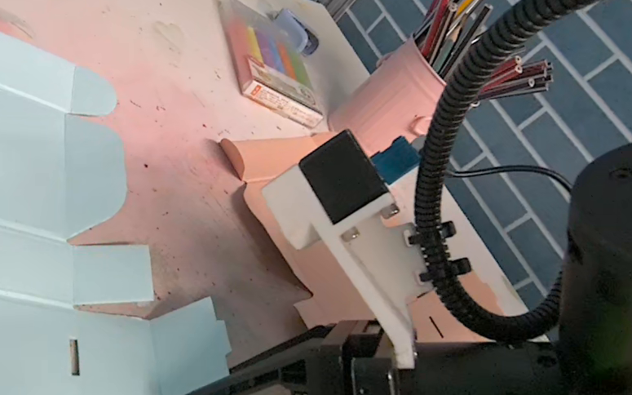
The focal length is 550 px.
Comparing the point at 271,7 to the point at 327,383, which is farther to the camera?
the point at 271,7

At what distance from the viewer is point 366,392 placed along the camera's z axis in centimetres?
20.9

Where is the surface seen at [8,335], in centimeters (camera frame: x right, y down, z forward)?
(-15.1, 6.4, 24.0)

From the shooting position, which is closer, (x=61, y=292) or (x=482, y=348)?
(x=482, y=348)

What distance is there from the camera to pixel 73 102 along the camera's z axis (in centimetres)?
36.5

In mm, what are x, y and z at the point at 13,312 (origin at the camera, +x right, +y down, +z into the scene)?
(-153, 55, 248)

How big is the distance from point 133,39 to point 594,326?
40.4 cm

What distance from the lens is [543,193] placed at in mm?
804

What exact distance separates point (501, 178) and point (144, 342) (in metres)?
0.632

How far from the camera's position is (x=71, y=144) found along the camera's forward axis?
1.122 feet

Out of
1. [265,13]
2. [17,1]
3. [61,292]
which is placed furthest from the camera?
[265,13]

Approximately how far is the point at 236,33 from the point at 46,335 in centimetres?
40.8

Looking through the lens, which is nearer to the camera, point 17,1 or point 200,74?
point 17,1

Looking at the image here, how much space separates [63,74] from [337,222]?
0.811 feet

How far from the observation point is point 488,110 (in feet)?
2.747

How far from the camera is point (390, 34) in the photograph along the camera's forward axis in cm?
91.8

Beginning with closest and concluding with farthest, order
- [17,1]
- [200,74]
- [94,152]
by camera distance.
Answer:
1. [94,152]
2. [17,1]
3. [200,74]

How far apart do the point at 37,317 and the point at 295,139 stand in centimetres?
35.5

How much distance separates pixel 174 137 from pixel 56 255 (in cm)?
16.5

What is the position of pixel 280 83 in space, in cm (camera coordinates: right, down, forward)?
(-4.3, -10.6, 57.4)

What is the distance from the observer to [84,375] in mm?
260

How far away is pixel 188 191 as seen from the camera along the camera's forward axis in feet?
1.330

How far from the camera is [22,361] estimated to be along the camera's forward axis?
23.8cm
